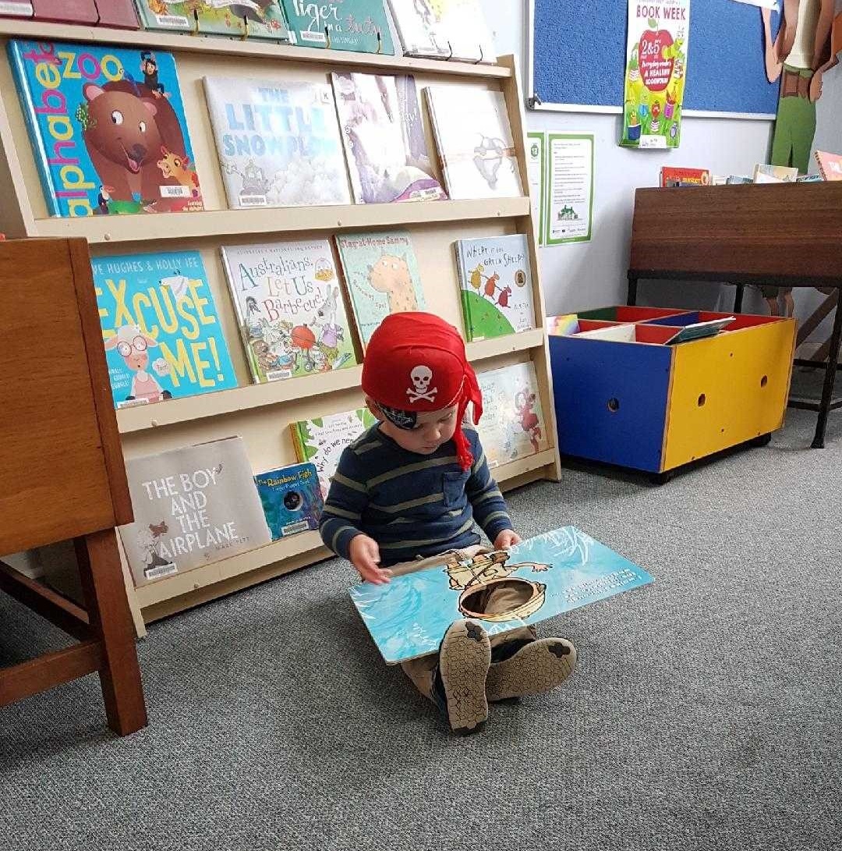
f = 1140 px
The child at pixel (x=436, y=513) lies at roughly 1.82 m from the camera.
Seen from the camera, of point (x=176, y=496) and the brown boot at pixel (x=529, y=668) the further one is point (x=176, y=496).
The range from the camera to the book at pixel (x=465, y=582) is 1.73 m.
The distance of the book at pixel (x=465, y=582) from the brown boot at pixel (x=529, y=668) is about 0.17 m.
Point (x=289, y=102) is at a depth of 2.06 m.
